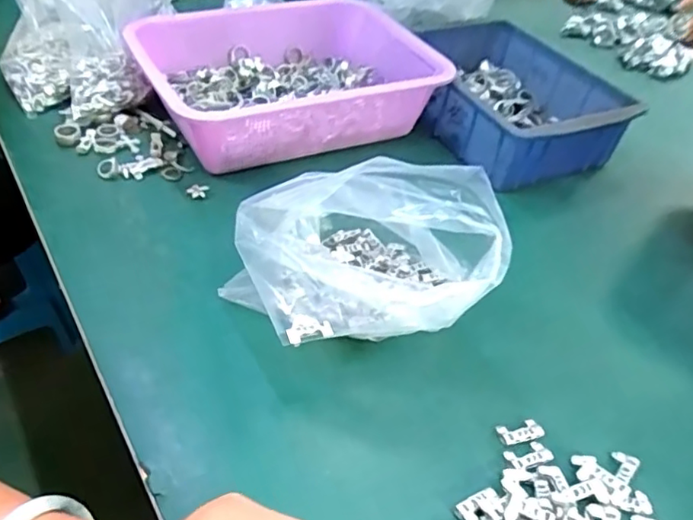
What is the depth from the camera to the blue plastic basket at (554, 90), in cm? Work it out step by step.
Edge pixels: (421, 37), (612, 153)
True size across the line of sight ~ 25.6 cm
Size in the image = sqrt((612 - 421)**2 + (153 - 37)**2) = 223 px
Focal length ~ 580 px
Depth = focal length * true size / size in the image = 580 * 25.6 / 223 = 66.6 cm
